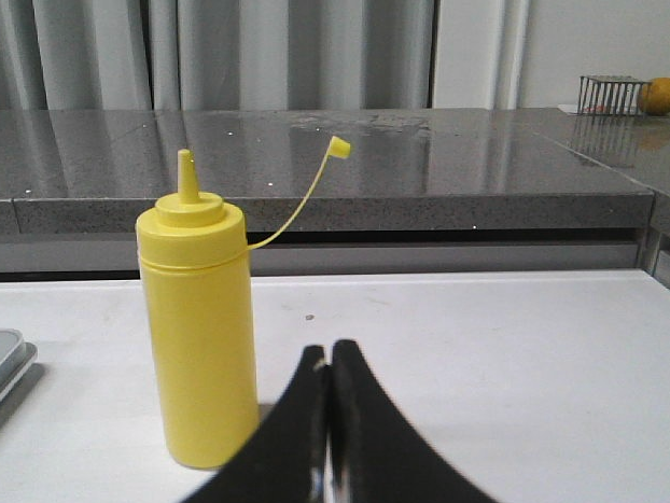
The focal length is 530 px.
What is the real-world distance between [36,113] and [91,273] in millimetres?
627

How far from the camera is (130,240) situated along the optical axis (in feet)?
1.936

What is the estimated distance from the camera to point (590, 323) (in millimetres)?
517

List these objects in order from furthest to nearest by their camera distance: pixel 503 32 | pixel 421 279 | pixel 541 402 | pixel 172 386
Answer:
pixel 503 32 > pixel 421 279 > pixel 541 402 > pixel 172 386

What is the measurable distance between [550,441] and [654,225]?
0.328 metres

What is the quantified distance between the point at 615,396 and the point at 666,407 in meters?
0.034

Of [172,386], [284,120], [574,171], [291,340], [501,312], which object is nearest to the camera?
[172,386]

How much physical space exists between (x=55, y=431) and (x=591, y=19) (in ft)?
3.902

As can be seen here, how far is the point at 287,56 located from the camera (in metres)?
1.106

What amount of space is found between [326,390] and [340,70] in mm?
1148

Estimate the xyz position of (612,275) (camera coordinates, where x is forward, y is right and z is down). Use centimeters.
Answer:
(61.3, 31.6, 2.7)

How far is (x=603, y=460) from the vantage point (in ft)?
1.179

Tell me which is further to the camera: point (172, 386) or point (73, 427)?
point (73, 427)

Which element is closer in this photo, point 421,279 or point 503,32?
point 421,279

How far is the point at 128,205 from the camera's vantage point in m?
0.561

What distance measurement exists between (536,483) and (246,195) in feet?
1.269

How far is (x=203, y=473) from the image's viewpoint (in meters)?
0.347

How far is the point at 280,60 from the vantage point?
1.115 meters

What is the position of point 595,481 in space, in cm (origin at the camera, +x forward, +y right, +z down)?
(34.3, 16.4, 14.5)

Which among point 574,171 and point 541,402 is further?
point 574,171

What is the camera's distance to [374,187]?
1.987 feet

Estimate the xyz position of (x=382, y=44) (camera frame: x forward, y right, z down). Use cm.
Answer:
(113.0, 10.3, -44.3)

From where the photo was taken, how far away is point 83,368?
452mm
